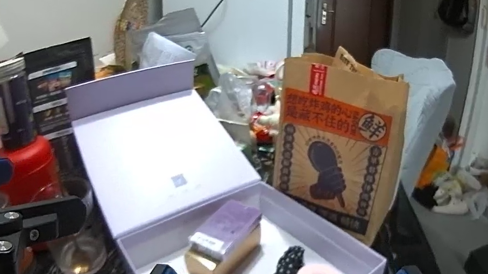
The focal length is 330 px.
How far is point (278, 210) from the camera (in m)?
0.464
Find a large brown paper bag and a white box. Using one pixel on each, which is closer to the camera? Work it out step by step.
Large brown paper bag: pixel (339, 144), depth ≈ 39.7 cm
White box: pixel (163, 163), depth ≈ 43.8 cm
Comparison: 39.7 < 43.8
Closer: large brown paper bag
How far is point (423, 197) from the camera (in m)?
1.893
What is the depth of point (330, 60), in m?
0.419
